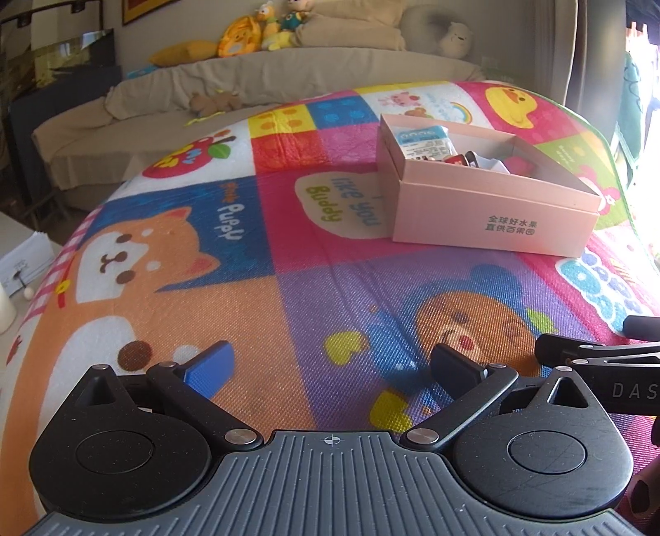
[request] Am I right that pixel (382,269) is closer to the camera than pixel (215,191), or not?
[reply] yep
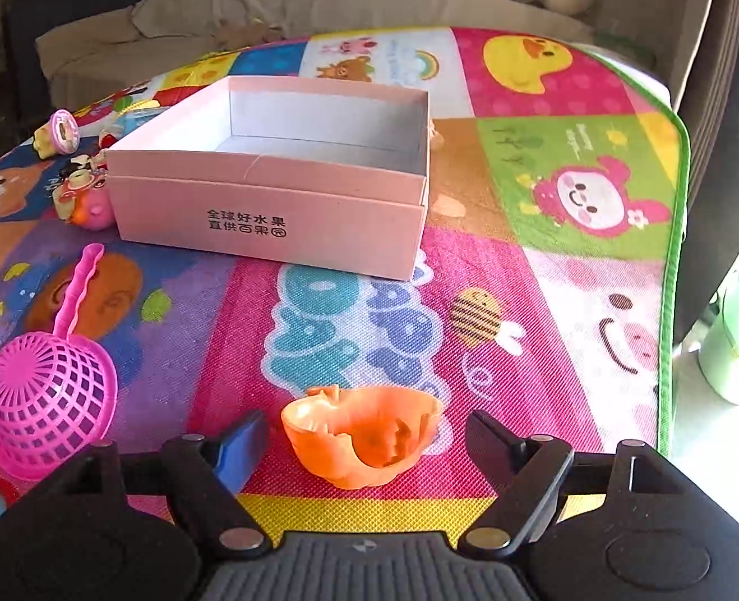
[request] Am I right that pixel (493,317) is closer to the camera than pixel (181,486), or not?
[reply] nope
